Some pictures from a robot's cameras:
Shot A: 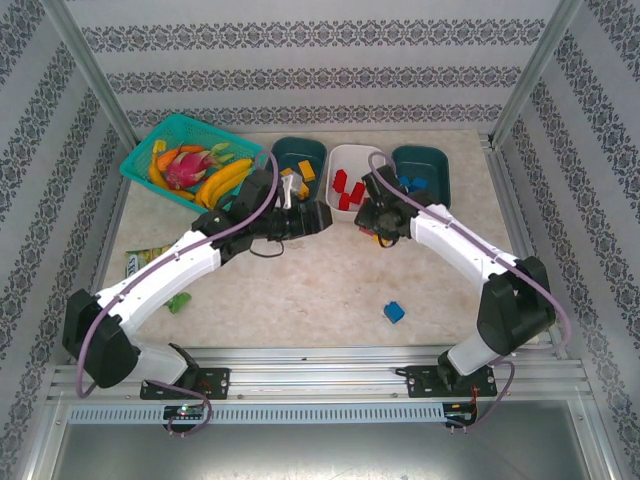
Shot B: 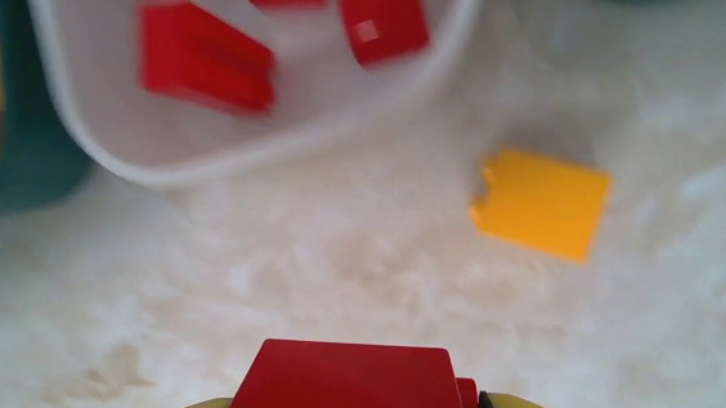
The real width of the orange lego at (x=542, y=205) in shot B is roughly 4.2cm.
